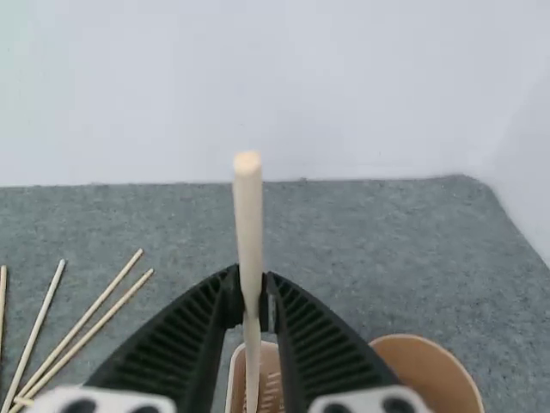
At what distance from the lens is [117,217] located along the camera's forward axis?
52.0 centimetres

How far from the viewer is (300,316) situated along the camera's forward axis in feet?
0.348

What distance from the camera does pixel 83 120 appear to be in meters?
0.511

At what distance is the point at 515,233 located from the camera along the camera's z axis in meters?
0.522

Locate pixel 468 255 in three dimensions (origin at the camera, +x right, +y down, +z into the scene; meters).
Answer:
(0.246, 0.064, 0.490)

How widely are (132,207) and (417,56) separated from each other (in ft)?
1.385

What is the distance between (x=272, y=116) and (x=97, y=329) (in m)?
0.337

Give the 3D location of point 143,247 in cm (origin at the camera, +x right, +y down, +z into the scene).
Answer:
(-15.9, 5.4, 48.8)

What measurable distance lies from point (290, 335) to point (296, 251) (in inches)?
15.15

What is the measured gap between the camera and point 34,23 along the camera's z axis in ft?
1.390

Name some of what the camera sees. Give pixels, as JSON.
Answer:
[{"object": "cup", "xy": [435, 371]}]

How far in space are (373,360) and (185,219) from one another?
0.454m

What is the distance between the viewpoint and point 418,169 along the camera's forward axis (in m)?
0.641

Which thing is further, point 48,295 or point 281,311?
point 48,295

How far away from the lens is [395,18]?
464 mm

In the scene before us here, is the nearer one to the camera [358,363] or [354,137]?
[358,363]

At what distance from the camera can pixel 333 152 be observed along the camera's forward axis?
1.960 ft

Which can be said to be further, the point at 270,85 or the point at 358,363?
the point at 270,85
